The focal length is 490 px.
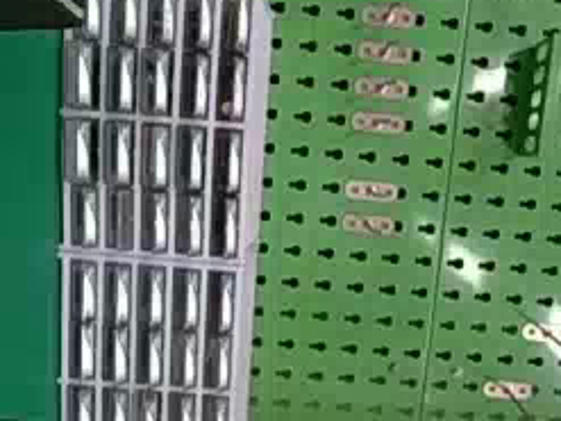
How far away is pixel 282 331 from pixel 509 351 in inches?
12.84

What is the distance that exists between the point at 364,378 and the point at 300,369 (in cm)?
9.2

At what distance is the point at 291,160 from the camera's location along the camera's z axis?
0.66 m

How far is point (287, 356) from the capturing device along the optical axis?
69.7cm

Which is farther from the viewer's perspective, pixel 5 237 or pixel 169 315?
pixel 169 315

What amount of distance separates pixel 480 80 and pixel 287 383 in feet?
1.62

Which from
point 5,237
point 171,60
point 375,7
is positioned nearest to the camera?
point 5,237

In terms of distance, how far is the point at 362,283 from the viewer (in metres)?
0.68

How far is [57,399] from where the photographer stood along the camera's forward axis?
56.2cm

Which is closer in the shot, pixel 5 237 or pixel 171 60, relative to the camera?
pixel 5 237

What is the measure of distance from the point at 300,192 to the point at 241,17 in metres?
0.24

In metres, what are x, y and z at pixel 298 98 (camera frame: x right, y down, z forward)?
(0.025, -0.146, 0.649)

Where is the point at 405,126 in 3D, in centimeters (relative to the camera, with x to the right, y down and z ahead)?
(16.8, -11.2, 64.6)

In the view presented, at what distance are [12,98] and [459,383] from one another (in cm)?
64.2

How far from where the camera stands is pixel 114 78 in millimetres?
527

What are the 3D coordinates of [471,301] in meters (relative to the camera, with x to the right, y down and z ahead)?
(0.268, 0.128, 0.662)

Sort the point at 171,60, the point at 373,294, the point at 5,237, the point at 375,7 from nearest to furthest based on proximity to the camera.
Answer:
the point at 5,237
the point at 171,60
the point at 375,7
the point at 373,294

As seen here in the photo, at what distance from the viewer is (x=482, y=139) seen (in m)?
0.63

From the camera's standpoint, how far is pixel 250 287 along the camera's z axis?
63.8cm

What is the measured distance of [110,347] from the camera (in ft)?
1.85

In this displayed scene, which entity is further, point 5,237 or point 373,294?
point 373,294

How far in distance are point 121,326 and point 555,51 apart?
593 millimetres

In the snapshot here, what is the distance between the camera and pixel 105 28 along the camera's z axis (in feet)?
1.69
